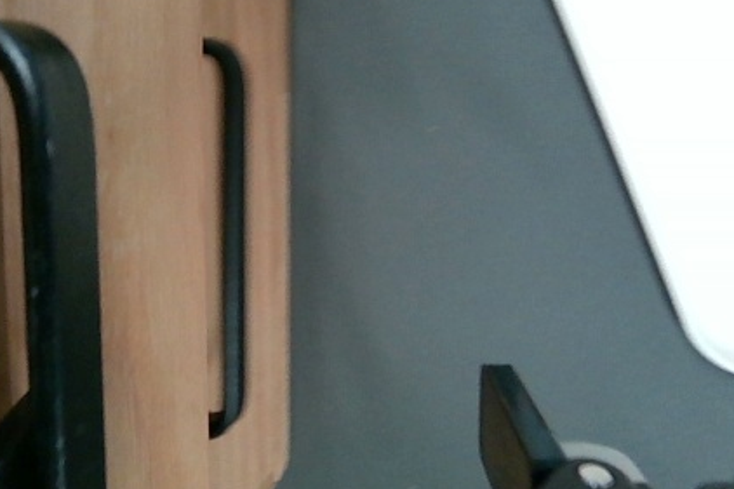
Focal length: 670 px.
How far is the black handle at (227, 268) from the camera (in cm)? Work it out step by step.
Physical size: about 16.5 cm
Opposite edges: (224, 42), (230, 426)
Size in pixels = sqrt((230 - 224)^2 + (426 - 42)^2) = 384 px
Depth = focal length * physical size / size in pixels = 670 * 16.5 / 384 = 28.8 cm
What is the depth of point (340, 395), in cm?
41.7
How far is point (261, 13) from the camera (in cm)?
35.9
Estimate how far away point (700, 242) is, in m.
0.332
